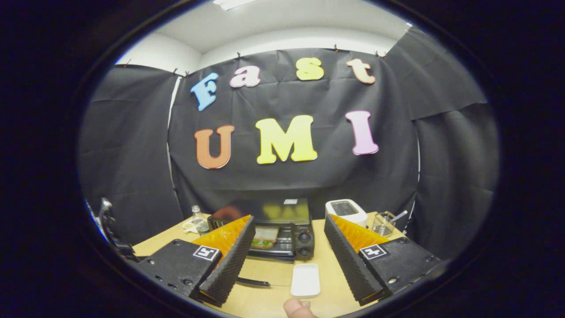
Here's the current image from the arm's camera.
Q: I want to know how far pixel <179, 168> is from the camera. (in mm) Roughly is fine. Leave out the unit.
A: 855
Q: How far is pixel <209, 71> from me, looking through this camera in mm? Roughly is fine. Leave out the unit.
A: 828
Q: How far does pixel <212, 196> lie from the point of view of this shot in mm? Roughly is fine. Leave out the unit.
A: 840
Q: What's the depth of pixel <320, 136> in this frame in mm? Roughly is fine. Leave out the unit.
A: 771
